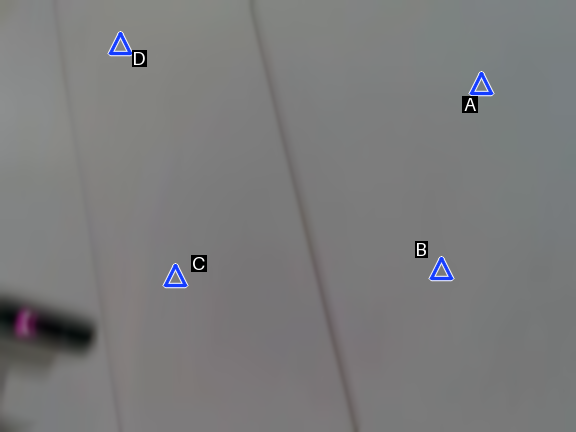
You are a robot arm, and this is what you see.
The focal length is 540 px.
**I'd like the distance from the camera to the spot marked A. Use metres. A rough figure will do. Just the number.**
0.49

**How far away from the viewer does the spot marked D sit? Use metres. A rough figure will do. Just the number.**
0.79

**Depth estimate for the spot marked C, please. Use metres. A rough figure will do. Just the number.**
0.70

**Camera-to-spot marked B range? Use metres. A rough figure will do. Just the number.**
0.50

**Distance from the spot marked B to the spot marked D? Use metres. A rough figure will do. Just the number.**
0.57

